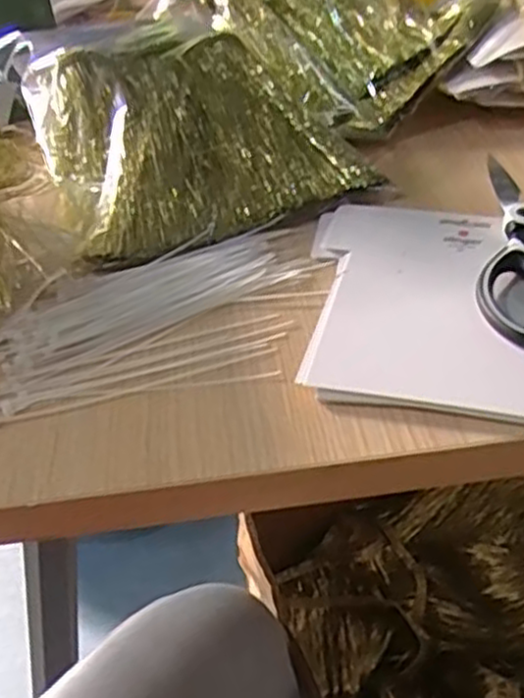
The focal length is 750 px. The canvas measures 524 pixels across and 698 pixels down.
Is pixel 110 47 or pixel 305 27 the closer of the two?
pixel 110 47

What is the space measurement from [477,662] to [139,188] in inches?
20.32

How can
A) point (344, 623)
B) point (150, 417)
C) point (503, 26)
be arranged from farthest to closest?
point (344, 623), point (503, 26), point (150, 417)

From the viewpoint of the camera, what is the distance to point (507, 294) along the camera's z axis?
0.404m

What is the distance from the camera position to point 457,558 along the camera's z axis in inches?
28.41

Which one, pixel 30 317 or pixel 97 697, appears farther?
pixel 97 697

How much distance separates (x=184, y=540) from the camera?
106.3cm

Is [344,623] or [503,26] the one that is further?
[344,623]

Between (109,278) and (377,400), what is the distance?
178 mm

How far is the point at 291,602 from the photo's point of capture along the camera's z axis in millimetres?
730

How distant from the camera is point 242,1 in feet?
2.004

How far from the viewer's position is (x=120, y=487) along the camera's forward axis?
324 mm

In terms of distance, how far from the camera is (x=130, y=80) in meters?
0.513

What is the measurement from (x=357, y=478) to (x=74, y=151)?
295 mm

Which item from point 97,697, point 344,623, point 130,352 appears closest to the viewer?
point 130,352

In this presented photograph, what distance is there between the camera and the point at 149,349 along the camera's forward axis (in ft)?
1.297

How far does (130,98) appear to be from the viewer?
0.504m

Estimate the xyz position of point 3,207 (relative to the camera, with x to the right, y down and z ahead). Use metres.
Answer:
(-0.150, -0.082, 0.440)

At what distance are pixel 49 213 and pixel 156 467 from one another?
0.702 feet

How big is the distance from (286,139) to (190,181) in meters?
0.079

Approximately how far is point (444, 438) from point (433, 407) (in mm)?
16

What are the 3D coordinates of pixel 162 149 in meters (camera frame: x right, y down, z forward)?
(-0.064, -0.129, 0.488)

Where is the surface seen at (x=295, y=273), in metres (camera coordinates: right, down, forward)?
(0.020, -0.045, 0.441)
